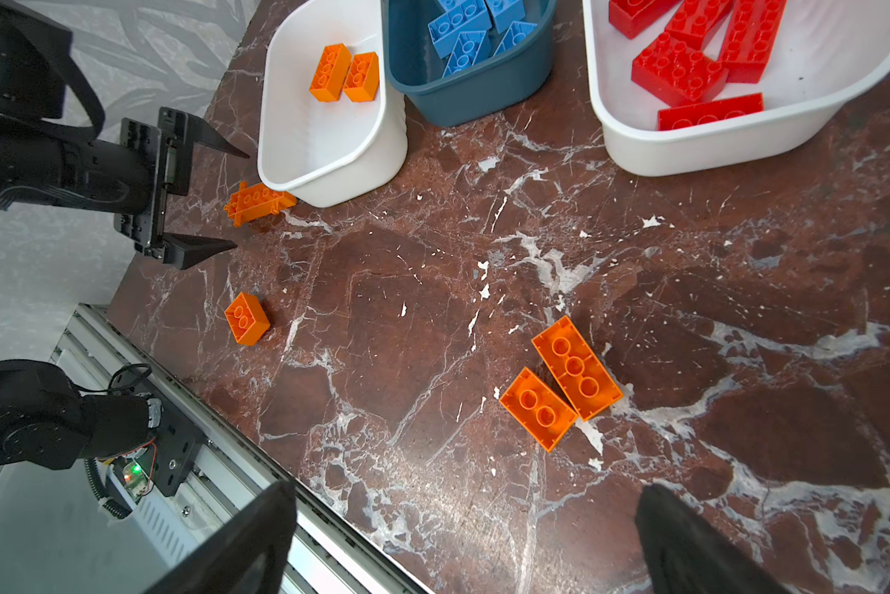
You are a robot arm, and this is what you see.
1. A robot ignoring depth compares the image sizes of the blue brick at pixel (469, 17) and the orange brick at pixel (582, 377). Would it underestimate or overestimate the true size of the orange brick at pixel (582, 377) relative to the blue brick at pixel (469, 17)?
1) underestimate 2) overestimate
2
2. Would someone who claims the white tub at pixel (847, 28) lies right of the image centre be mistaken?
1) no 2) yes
1
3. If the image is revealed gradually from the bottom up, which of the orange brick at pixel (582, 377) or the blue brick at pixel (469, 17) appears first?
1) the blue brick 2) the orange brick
2
